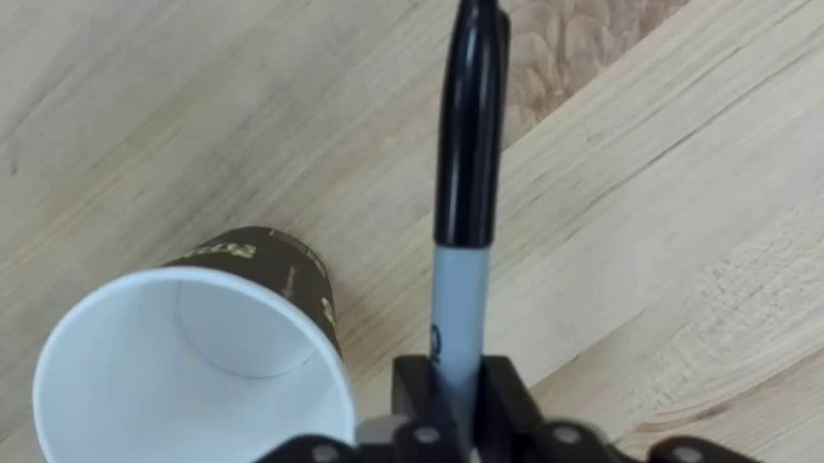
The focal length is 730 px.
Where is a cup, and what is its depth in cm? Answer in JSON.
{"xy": [189, 374], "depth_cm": 29.1}
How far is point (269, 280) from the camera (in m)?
0.20
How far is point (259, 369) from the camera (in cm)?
30.8
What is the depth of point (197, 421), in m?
0.27
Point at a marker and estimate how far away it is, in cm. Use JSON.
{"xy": [472, 103], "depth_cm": 14.4}
